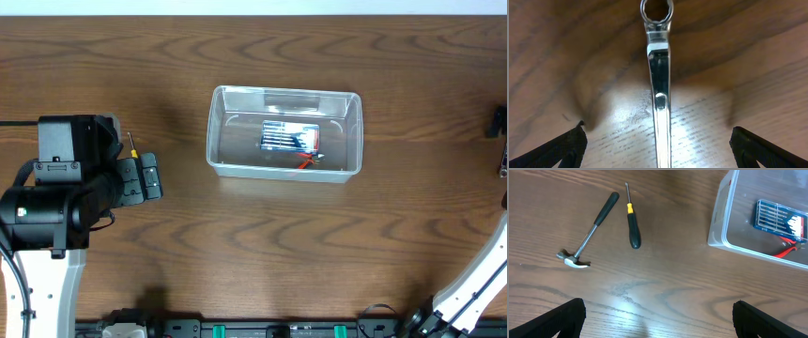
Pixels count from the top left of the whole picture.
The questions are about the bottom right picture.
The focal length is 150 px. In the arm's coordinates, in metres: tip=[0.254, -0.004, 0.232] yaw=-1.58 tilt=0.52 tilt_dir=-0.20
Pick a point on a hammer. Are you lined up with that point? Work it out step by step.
Hammer: at (605, 210)
Where the gripper would land: (647, 275)
Offset right in the picture ~ -0.092 m
Offset up in the picture ~ 0.139 m
Picture right, in the arm's axes = (cos(yaw), sin(yaw)) = (cos(-1.58), sin(-1.58)) = (-0.009, -1.000)
Picture up, in the arm's axes = (-sin(yaw), cos(yaw)) = (1.000, -0.009)
Move = offset right * picture right + offset up * picture up = -0.092 * (-0.009, -1.000) + 0.139 * (1.000, -0.009) = (0.140, 0.091) m
Goal = tip + move = (0.254, -0.004) + (0.140, 0.091) = (0.394, 0.087) m
Length of the move = sqrt(0.140**2 + 0.091**2) = 0.167 m
Lined up (within 0.02 m)? 0.167 >= 0.02, so no
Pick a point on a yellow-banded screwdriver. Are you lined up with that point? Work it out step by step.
Yellow-banded screwdriver: at (631, 218)
Where the gripper would land: (647, 275)
Offset right in the picture ~ -0.034 m
Offset up in the picture ~ 0.122 m
Picture right, in the arm's axes = (cos(yaw), sin(yaw)) = (cos(-1.58), sin(-1.58)) = (-0.009, -1.000)
Picture up, in the arm's axes = (-sin(yaw), cos(yaw)) = (1.000, -0.009)
Move = offset right * picture right + offset up * picture up = -0.034 * (-0.009, -1.000) + 0.122 * (1.000, -0.009) = (0.122, 0.033) m
Goal = tip + move = (0.254, -0.004) + (0.122, 0.033) = (0.376, 0.029) m
Length of the move = sqrt(0.122**2 + 0.033**2) = 0.126 m
Lined up (within 0.02 m)? 0.126 >= 0.02, so no
